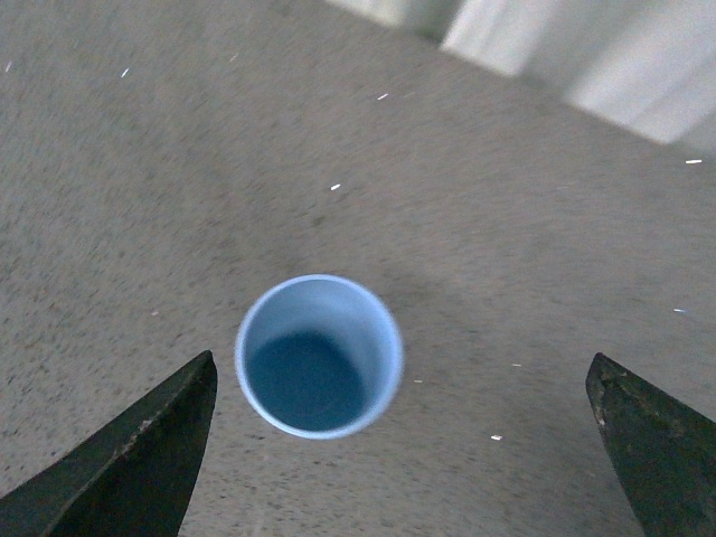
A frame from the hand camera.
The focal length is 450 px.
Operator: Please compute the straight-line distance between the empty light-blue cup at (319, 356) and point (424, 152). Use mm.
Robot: 219 mm
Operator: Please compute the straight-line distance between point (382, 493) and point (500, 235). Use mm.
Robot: 233 mm
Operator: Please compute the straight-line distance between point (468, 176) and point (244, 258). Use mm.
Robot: 219 mm
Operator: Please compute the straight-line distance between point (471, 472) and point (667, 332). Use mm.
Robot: 221 mm
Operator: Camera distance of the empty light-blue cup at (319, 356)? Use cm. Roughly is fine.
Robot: 32 cm
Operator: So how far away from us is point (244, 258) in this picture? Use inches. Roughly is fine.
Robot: 13 in
